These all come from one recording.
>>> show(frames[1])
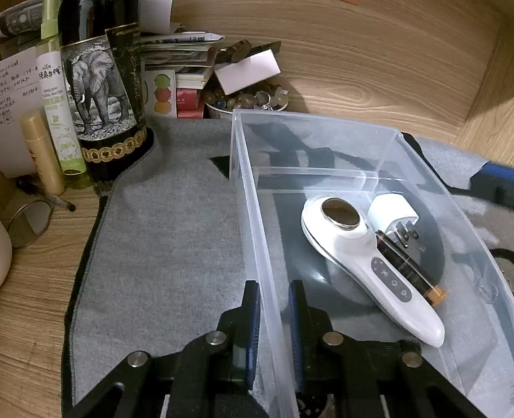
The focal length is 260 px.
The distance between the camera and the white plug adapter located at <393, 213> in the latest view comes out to 19cm.
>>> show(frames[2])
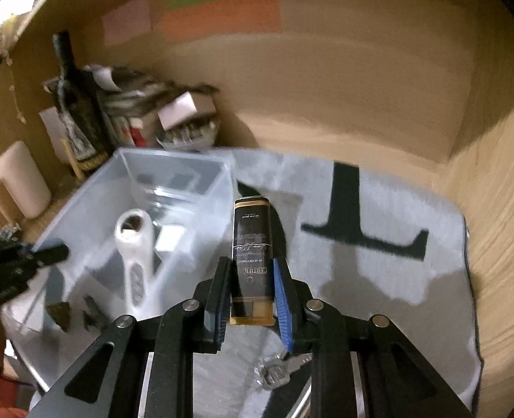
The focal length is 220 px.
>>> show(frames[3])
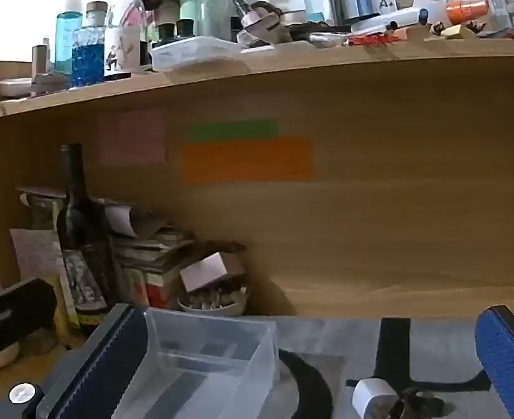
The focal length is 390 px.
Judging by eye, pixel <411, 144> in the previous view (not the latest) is 29cm from the camera.
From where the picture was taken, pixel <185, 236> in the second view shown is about 15cm away.
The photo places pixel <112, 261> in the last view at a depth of 53cm.
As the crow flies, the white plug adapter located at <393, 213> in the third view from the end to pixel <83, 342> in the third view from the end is 26cm.
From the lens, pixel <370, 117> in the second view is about 29cm away.
